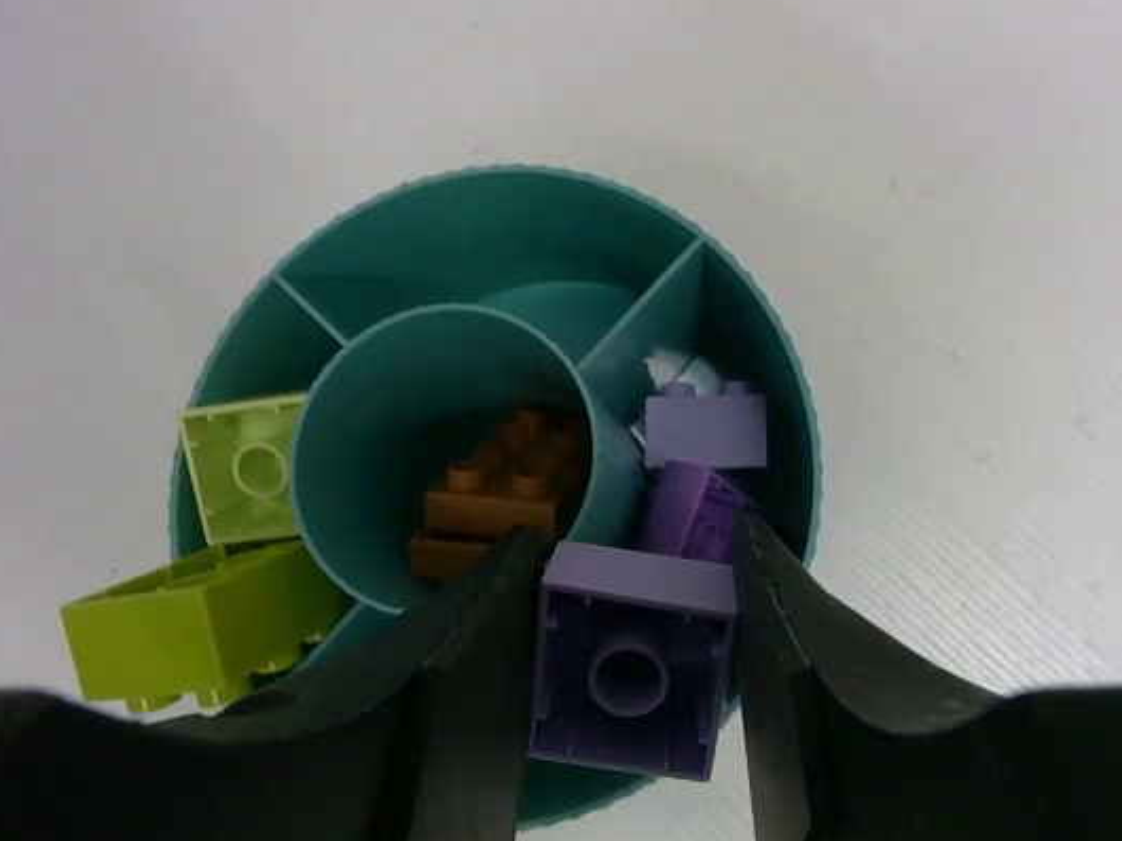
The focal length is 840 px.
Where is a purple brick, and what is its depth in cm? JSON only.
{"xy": [634, 623], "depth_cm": 13.5}
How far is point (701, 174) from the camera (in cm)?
29.3
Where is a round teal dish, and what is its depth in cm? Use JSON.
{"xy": [559, 276], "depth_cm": 25.0}
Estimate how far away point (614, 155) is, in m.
0.30
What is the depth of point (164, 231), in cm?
31.0
